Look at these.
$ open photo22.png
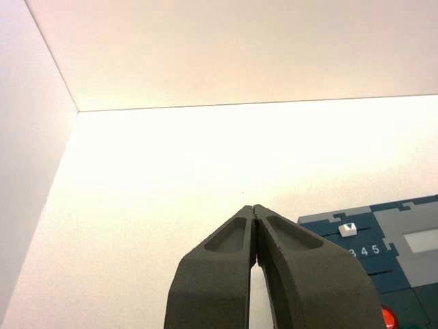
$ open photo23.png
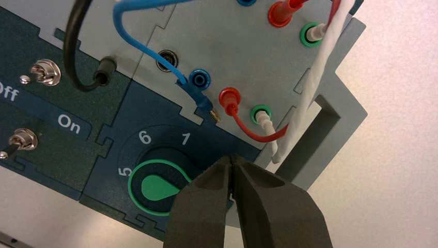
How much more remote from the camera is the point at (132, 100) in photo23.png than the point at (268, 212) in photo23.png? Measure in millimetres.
73 millimeters.

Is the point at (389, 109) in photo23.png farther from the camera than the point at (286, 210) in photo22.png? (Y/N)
N.

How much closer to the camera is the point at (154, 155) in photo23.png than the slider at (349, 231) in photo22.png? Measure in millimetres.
217 millimeters.

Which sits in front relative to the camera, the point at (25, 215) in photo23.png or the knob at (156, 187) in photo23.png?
The knob at (156, 187) in photo23.png.

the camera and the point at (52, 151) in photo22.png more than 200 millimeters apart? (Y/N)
Y.

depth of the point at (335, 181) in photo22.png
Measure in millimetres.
439 millimeters.

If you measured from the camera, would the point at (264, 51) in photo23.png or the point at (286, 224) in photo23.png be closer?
The point at (286, 224) in photo23.png.

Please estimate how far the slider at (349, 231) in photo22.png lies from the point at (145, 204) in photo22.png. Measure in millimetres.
278 millimeters.

